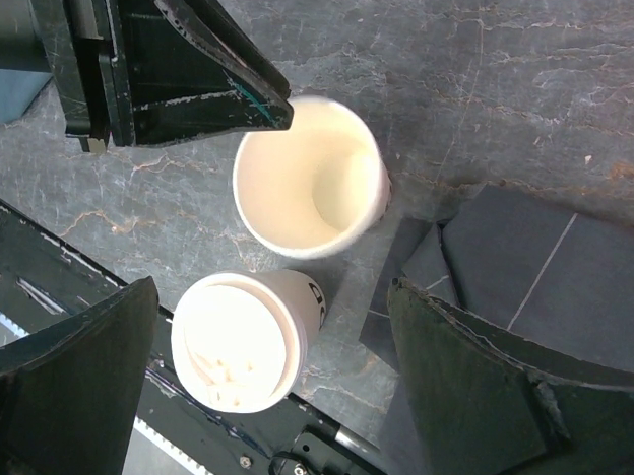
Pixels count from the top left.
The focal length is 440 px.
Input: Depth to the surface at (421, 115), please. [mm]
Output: It's roughly 335 mm from the lens.
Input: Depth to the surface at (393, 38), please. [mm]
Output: It's roughly 337 mm from the lens.
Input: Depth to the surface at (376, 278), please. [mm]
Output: It's roughly 354 mm from the lens.
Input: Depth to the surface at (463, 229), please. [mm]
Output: It's roughly 302 mm from the lens.
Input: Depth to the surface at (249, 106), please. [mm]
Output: It's roughly 205 mm from the lens.
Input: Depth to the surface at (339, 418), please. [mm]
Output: It's roughly 372 mm from the lens.
